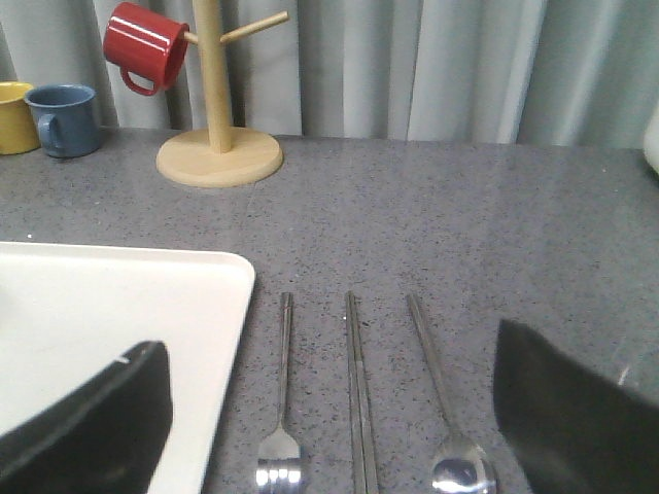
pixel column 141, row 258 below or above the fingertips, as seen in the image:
Above
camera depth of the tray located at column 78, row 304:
39.6 centimeters
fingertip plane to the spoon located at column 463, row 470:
13.2 centimeters
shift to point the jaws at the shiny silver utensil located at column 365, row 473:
Right 1.8 centimeters and down 15.9 centimeters
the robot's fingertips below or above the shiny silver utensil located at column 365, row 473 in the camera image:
Above
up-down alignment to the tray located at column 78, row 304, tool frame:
Down 11.8 centimeters
